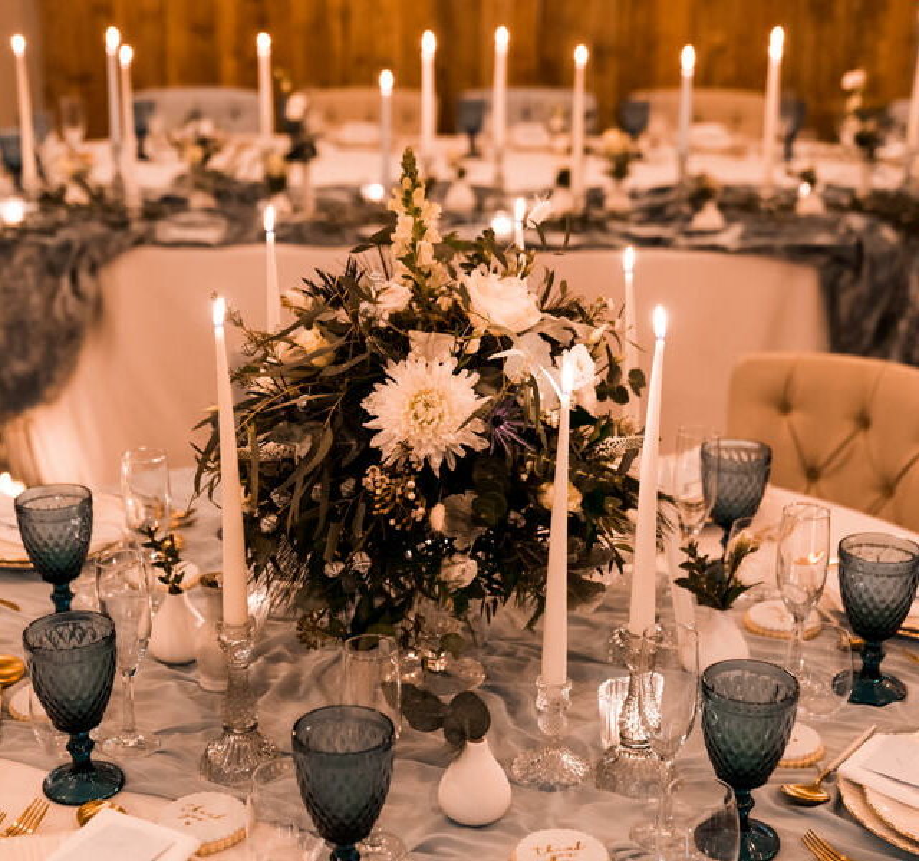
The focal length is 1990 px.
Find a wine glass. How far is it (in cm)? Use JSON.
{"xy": [668, 709], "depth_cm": 159.7}
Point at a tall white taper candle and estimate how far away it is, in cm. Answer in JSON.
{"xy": [230, 487], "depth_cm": 167.4}
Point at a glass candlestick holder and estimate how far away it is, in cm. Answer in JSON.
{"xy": [633, 735], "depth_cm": 170.9}
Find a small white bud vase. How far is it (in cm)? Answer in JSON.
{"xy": [474, 787], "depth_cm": 162.7}
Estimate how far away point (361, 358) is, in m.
1.723
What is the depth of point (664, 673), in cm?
160.5
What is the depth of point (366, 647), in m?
1.676
